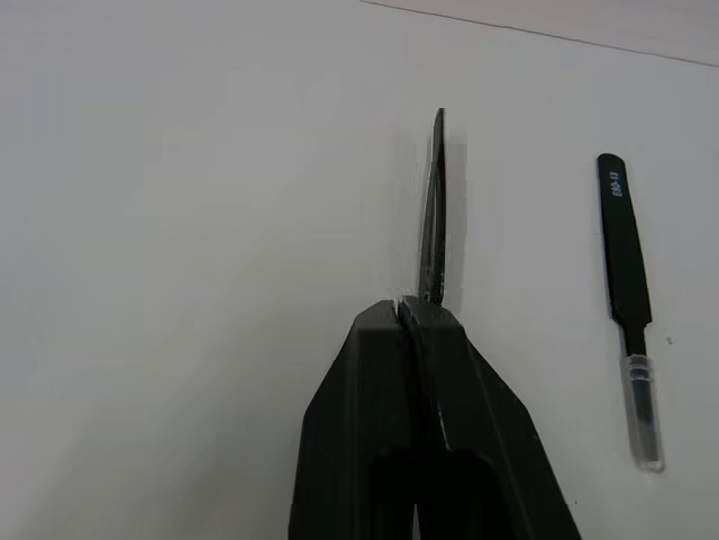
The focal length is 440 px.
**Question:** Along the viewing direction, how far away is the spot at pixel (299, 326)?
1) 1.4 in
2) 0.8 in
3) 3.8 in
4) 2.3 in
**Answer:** 3

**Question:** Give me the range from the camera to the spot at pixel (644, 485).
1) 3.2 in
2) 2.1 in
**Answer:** 1

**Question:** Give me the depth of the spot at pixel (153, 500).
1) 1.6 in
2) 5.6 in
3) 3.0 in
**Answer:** 3

